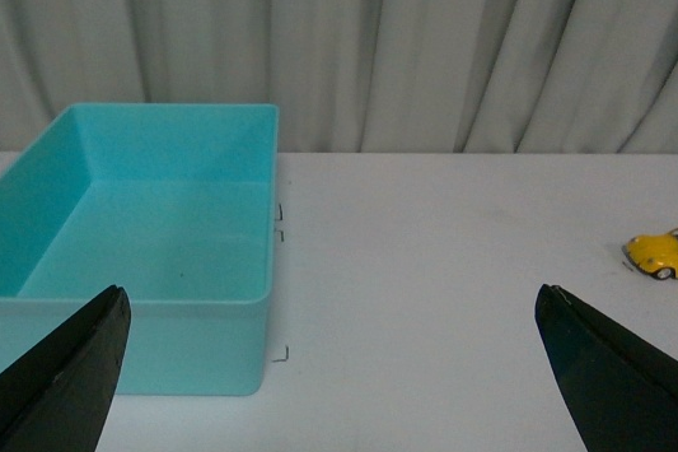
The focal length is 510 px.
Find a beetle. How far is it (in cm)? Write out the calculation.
Position in the image: (658, 254)
Edge pixels: (654, 234), (656, 277)
Size in pixels = sqrt((656 - 654)^2 + (277 - 234)^2) = 43 px
Real size: about 4.3 cm
Distance from the camera = focal length * real size / size in pixels = 510 * 4.3 / 43 = 51.0 cm
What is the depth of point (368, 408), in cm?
36.9
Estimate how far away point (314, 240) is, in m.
0.540
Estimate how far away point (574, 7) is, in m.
0.560
